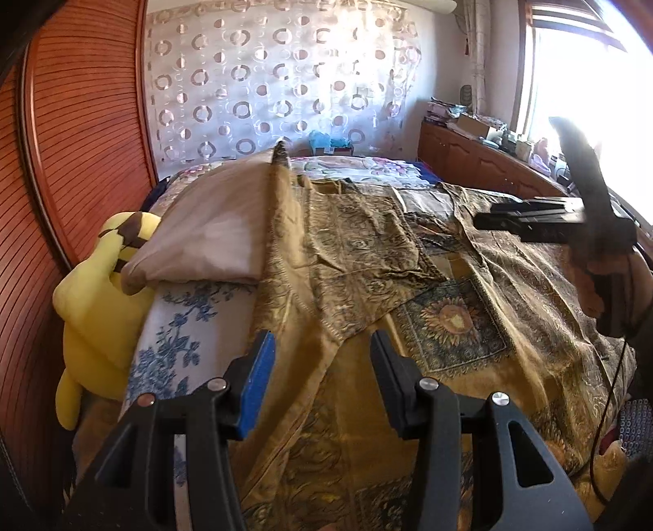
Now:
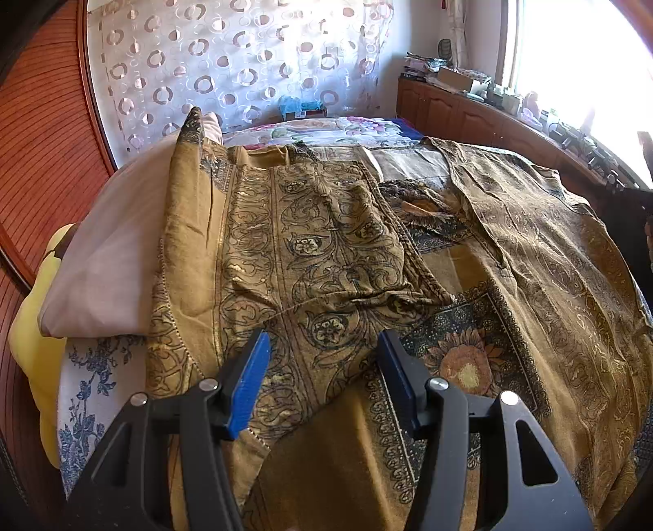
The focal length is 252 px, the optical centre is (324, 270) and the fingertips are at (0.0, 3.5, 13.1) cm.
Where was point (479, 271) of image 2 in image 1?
[465, 267]
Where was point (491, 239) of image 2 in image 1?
[476, 250]
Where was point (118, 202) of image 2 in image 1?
[220, 195]
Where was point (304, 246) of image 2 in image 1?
[357, 244]
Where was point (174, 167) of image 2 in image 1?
[274, 179]
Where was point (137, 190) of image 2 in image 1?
[238, 189]
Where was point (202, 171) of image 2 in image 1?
[290, 187]
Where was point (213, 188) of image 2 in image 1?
[294, 199]
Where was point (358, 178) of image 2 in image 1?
[389, 208]
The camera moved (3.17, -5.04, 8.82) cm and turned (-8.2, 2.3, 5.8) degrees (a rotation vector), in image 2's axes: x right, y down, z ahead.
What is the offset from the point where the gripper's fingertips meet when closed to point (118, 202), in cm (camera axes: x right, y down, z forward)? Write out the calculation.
Match in image 1: (220, 195)
Lens distortion: too large to triangulate
Depth by eye ≈ 15.3 cm
Right of the camera ≈ -17.3 cm
Down from the camera ≈ -5.8 cm
Offset = (right, down, depth) − fingertips = (-17.3, -5.8, 15.3) − (0.0, 3.5, 13.1) = (-17.3, -9.3, 2.2) cm
Between the fingers? no
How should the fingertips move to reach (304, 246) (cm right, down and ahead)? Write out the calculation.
Match in image 1: (357, 244)
Lens distortion: small
With the camera's turn undone = (357, 244) rotated by (8.2, -2.3, -5.8) degrees = (343, 204)
Disparity in y = 204 − 246 = -42 px
Pixels from centre = 204 − 270 = -66 px
Depth = (focal length × move down − pixels from centre × move ahead) / disparity = (252 × (-5.04) − (-66) × 8.82) / (-42) = (-1270.08 − (-582.12)) / (-42) = -687.96 / (-42) = 16.4 cm
Right of the camera = (x − centre x) × depth / focal length = (304 − 324) × 16.4 / 252 = -1.3 cm
Down from the camera = (y − centre y) × depth / focal length = (246 − 270) × 16.4 / 252 = -1.6 cm
Offset = (right, down, depth) − fingertips = (-1.3, -1.6, 16.4) − (0.0, 3.5, 13.1) = (-1.3, -5.1, 3.3) cm
Between the fingers? no
